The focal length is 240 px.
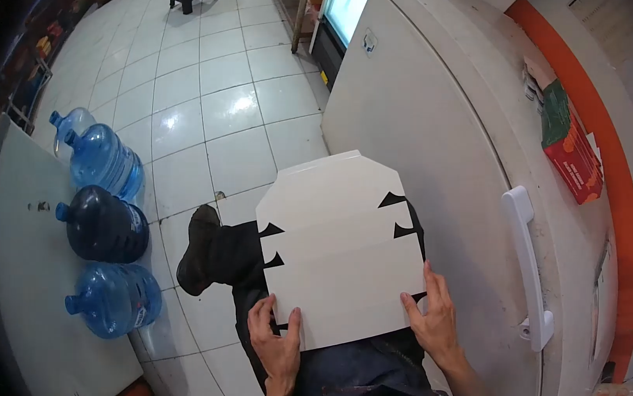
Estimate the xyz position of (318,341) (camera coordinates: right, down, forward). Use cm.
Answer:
(-0.2, 25.9, 37.7)

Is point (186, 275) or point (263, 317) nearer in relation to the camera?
point (263, 317)

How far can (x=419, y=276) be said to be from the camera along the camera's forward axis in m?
0.376

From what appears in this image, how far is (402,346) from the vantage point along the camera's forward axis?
1.210 ft

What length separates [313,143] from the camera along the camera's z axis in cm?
112.0

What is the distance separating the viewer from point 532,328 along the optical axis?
0.718 feet

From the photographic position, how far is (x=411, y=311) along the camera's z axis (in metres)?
0.337

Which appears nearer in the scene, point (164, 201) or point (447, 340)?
point (447, 340)

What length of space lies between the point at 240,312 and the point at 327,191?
31.4cm

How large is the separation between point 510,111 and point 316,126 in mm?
936

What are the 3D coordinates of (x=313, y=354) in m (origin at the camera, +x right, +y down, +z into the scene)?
(-0.012, 0.278, 0.364)

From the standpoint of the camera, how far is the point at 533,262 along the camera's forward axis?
0.747 ft

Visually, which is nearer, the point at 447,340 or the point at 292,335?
the point at 447,340

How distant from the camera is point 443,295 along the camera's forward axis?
1.065 ft

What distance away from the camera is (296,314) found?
379mm

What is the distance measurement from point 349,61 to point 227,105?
27.76 inches

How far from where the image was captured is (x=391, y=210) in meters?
0.405

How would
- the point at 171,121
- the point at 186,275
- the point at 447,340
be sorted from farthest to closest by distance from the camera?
the point at 171,121 > the point at 186,275 > the point at 447,340

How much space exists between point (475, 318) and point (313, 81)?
4.139 feet

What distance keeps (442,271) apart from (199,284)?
1.828 feet

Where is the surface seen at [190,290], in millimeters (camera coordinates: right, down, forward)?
(-285, 199, 451)

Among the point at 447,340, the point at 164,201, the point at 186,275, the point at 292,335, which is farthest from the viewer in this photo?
the point at 164,201

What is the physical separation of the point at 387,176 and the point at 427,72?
232 mm
